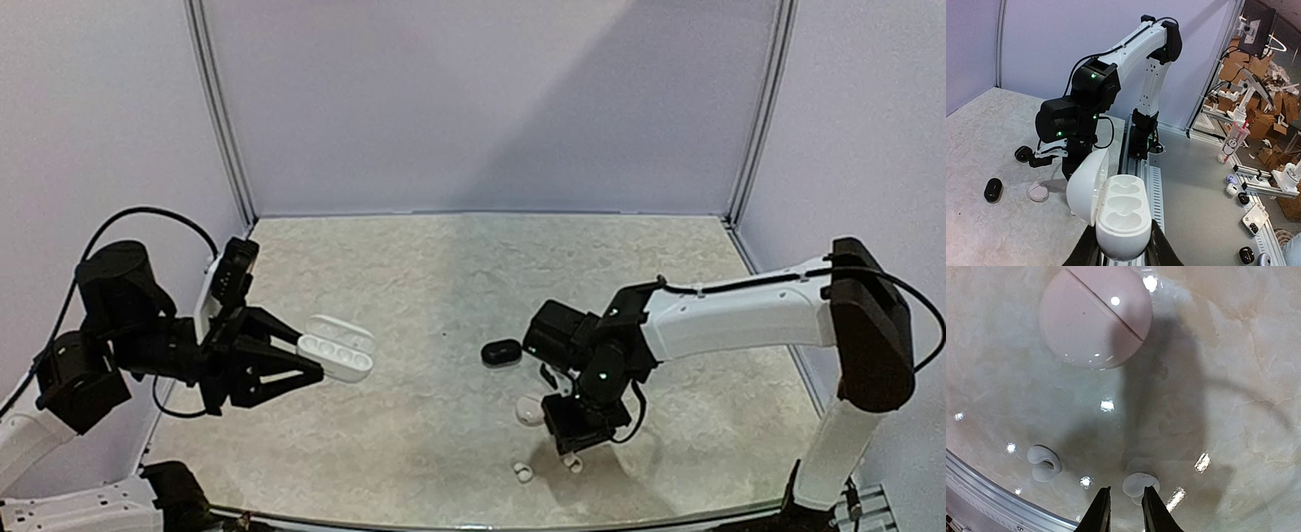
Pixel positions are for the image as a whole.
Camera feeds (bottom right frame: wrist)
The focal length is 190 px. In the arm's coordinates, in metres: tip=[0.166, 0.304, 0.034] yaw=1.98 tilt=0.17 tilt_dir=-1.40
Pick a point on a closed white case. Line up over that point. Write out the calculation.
Closed white case: at (1096, 316)
Going straight down, the gripper lands at: (1132, 464)
Error right in the picture ≈ -0.012 m
Error up in the picture ≈ 0.089 m
Picture right, in the arm's axes = (cos(yaw), sin(yaw)) = (cos(1.98), sin(1.98)) = (-0.398, 0.917)
Picture up, in the arm's axes = (-sin(yaw), cos(yaw)) = (-0.917, -0.398)
Move = error right × picture right + error up × picture up = -0.012 × (-0.398, 0.917) + 0.089 × (-0.917, -0.398) = (-0.077, -0.046) m
Goal = tip + move = (0.166, 0.304) + (-0.077, -0.046) = (0.089, 0.258) m
Length of the move = √((-0.077)² + (-0.046)²) = 0.090 m
Lined up before moving (within 0.02 m)? 0.090 ≥ 0.02, so no
